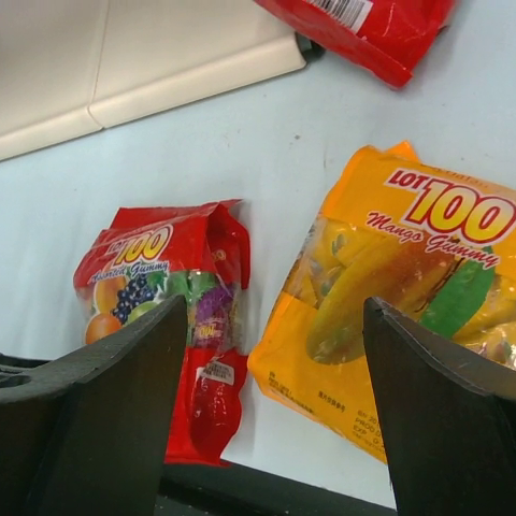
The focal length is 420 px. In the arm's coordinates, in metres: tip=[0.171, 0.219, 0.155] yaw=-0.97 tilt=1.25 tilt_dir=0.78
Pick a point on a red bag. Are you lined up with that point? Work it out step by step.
Red bag: at (385, 37)
Going straight down, the gripper lands at: (346, 335)
Gap right in the image ~ 0.035 m
Gap up in the image ~ 0.185 m
Image right, in the arm's axes = (cos(yaw), sin(yaw)) = (cos(-0.97), sin(-0.97)) = (0.565, -0.825)
Image up, in the arm's axes = (-sin(yaw), cos(yaw)) = (0.825, 0.565)
Move = gap right * image right + gap up * image up = 0.035 * (0.565, -0.825) + 0.185 * (0.825, 0.565) = (0.172, 0.076) m
Goal = tip + move = (0.171, 0.219) + (0.172, 0.076) = (0.343, 0.295) m
Length of the move = sqrt(0.172**2 + 0.076**2) = 0.188 m
Lined up (within 0.02 m)? 0.188 >= 0.02, so no
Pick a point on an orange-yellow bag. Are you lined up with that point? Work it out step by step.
Orange-yellow bag: at (478, 258)
Going straight down, the gripper lands at: (346, 335)
Gap right in the image ~ 0.066 m
Gap up in the image ~ 0.030 m
Image right, in the arm's axes = (cos(yaw), sin(yaw)) = (cos(-0.97), sin(-0.97)) = (0.565, -0.825)
Image up, in the arm's axes = (-sin(yaw), cos(yaw)) = (0.825, 0.565)
Move = gap right * image right + gap up * image up = 0.066 * (0.565, -0.825) + 0.030 * (0.825, 0.565) = (0.062, -0.038) m
Goal = tip + move = (0.171, 0.219) + (0.062, -0.038) = (0.233, 0.181) m
Length of the move = sqrt(0.062**2 + (-0.038)**2) = 0.073 m
Lined up (within 0.02 m)? 0.073 >= 0.02, so no
